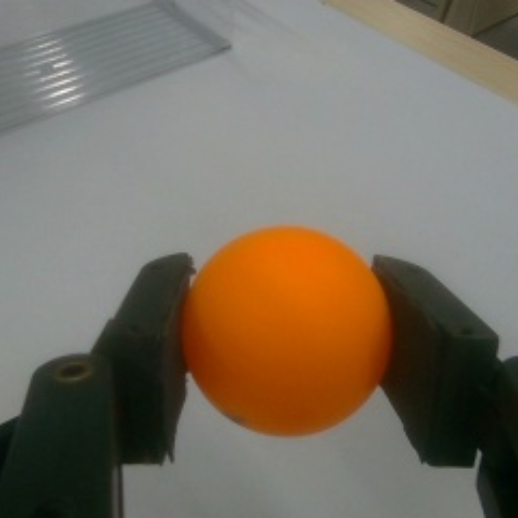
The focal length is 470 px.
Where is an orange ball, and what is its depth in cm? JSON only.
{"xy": [285, 335], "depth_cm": 7.1}
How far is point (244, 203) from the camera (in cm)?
24.7
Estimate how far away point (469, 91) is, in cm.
31.7
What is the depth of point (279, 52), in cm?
34.0
